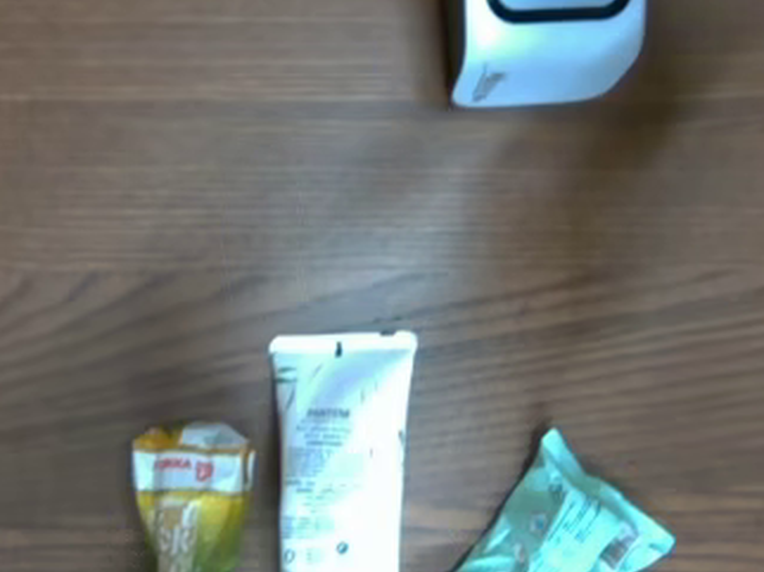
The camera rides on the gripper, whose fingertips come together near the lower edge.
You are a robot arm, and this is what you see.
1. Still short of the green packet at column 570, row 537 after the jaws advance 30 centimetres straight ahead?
no
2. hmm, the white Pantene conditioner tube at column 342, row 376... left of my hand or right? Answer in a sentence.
Relative to the gripper, the white Pantene conditioner tube at column 342, row 376 is on the left.
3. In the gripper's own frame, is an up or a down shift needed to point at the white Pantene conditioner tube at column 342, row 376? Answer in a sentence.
In the gripper's frame, the vertical direction toward the white Pantene conditioner tube at column 342, row 376 is down.
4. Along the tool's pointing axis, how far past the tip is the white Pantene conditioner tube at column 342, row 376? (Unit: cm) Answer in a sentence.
Depth-wise, along the approach, the white Pantene conditioner tube at column 342, row 376 lies in front of the fingers by 24.3 centimetres.
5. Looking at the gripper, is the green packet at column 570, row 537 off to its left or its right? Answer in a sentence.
The green packet at column 570, row 537 lies to the gripper's right.
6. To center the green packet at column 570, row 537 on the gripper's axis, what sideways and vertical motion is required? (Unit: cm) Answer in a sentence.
Aligning the claw with the green packet at column 570, row 537 in the gripper's own frame takes 9.5 centimetres right and 20.8 centimetres down.
